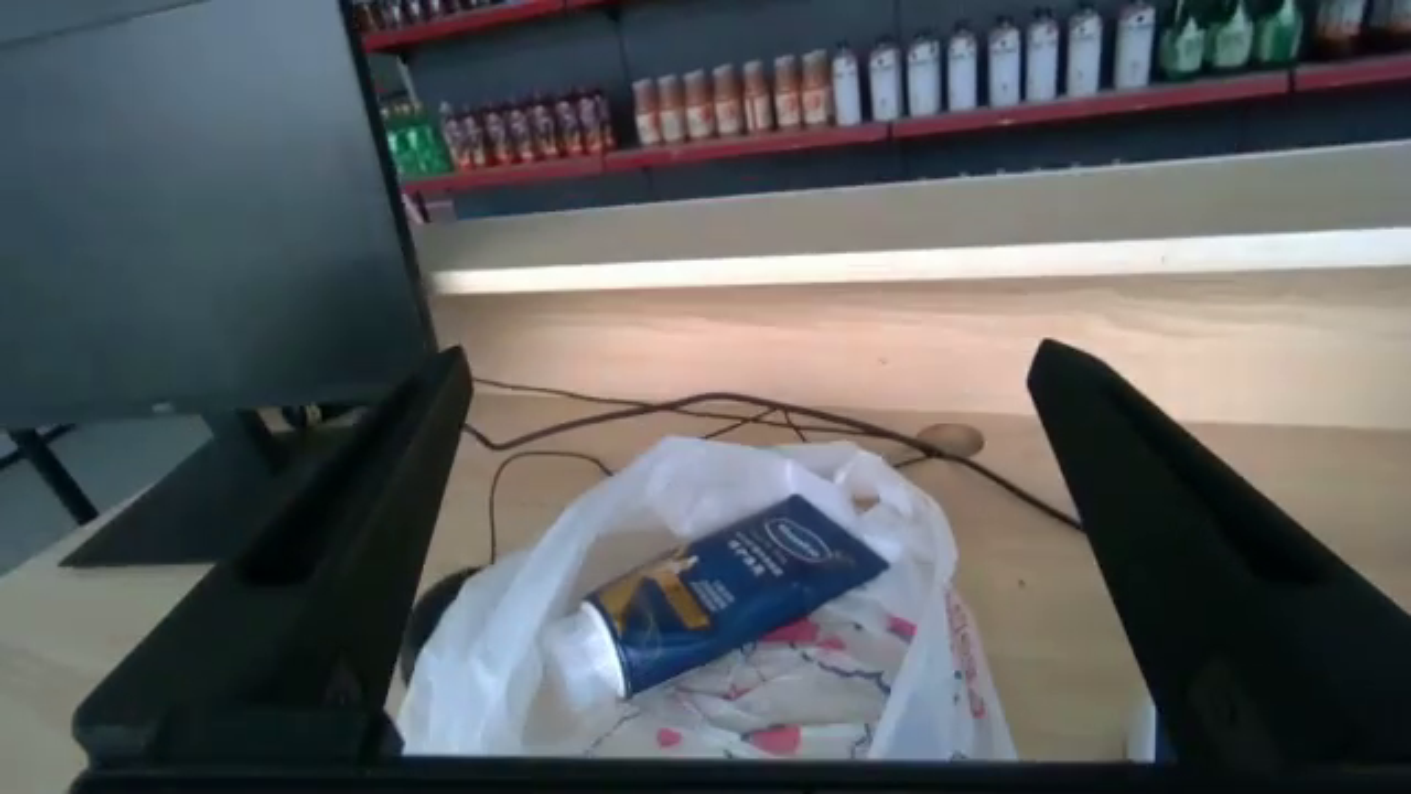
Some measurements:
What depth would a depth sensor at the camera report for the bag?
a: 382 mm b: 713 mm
a: 382 mm
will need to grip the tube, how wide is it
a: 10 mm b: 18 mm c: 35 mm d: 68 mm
d: 68 mm
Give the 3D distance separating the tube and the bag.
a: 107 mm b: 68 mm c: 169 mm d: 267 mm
b: 68 mm
